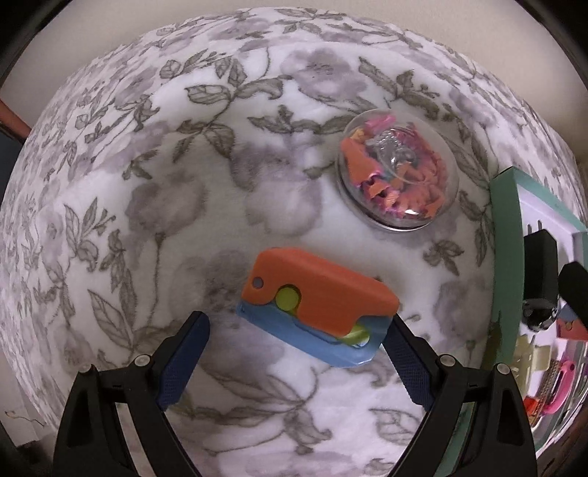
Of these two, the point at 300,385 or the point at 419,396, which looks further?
the point at 300,385

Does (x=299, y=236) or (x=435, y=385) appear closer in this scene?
(x=435, y=385)

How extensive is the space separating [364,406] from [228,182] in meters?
0.157

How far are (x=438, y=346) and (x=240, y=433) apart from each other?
135 mm

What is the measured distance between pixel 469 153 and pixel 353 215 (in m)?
0.126

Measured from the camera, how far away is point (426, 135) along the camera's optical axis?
103mm

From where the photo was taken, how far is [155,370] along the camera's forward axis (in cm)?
6.3

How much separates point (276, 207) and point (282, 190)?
0.011 m

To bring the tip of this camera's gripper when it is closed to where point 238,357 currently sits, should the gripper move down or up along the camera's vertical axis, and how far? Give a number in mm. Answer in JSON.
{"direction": "down", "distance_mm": 24}

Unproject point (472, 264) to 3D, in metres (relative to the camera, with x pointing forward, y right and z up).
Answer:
(0.117, 0.120, -0.008)

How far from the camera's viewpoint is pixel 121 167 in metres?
0.133

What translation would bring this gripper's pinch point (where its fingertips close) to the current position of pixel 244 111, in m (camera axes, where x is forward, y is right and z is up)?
(0.006, -0.034, 0.135)

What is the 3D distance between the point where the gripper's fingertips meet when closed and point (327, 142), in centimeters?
10.7

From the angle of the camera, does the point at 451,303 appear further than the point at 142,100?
No

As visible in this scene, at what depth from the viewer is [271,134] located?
0.132 meters

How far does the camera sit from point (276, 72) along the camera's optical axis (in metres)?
0.142

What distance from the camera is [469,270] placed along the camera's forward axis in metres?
0.116

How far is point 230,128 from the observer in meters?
0.133

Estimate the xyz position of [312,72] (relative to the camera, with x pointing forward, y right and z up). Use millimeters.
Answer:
(140, 16, 146)

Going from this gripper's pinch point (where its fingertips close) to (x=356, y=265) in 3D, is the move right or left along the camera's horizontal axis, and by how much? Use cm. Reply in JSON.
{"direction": "right", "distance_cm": 3.5}

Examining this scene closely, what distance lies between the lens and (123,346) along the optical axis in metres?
0.114

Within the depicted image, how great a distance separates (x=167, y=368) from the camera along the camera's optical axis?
66 millimetres

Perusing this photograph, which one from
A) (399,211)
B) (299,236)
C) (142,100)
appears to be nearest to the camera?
(399,211)

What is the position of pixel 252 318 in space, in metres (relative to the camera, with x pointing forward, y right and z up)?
(0.102, -0.019, -0.031)

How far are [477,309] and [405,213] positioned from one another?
0.094 meters

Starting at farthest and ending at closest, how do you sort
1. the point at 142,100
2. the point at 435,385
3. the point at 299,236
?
1. the point at 142,100
2. the point at 299,236
3. the point at 435,385

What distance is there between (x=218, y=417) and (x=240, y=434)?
1.8 centimetres
